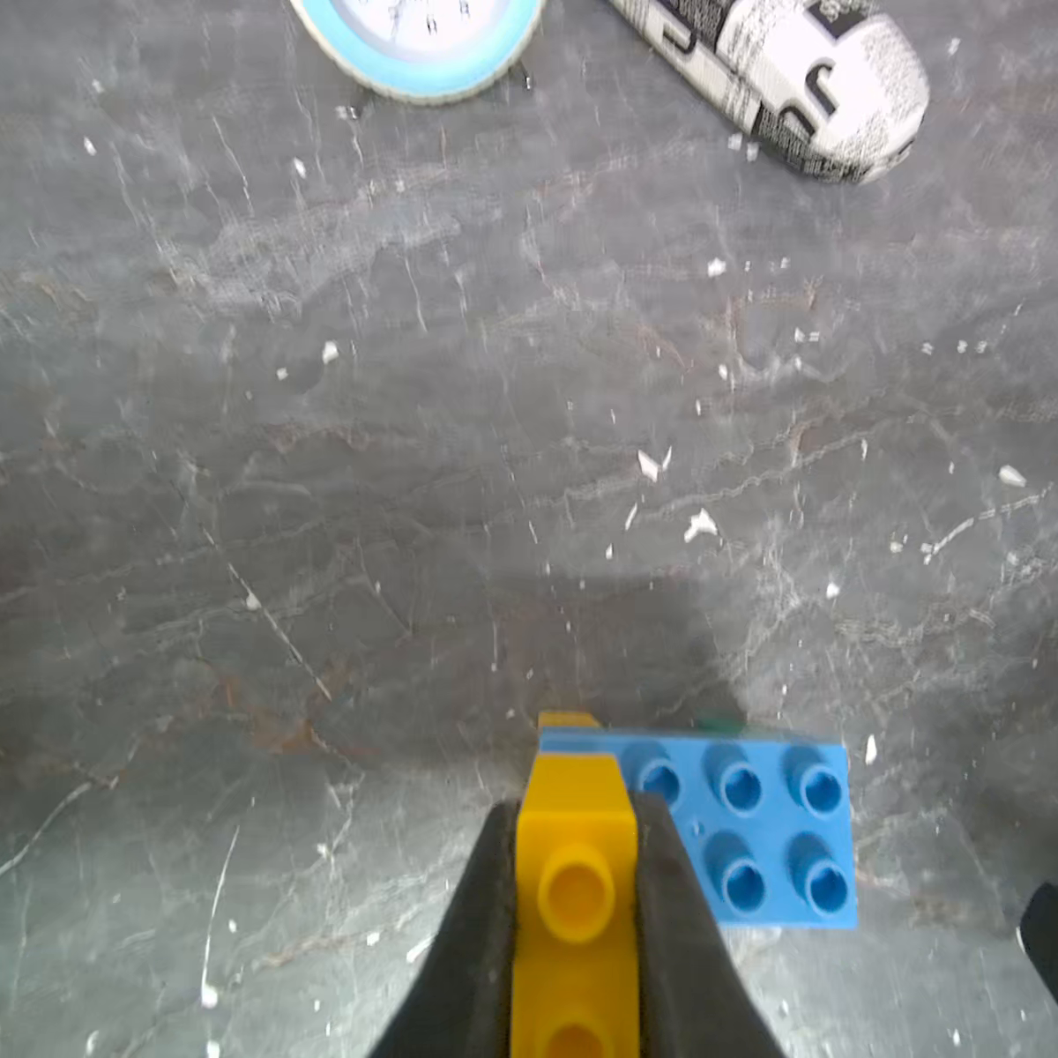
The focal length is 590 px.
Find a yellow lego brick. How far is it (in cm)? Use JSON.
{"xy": [575, 839], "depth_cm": 7.3}
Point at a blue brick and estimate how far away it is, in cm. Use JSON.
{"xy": [757, 795], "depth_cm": 11.5}
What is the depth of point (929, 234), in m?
0.223
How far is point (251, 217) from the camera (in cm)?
20.2
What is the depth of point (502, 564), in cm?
18.2
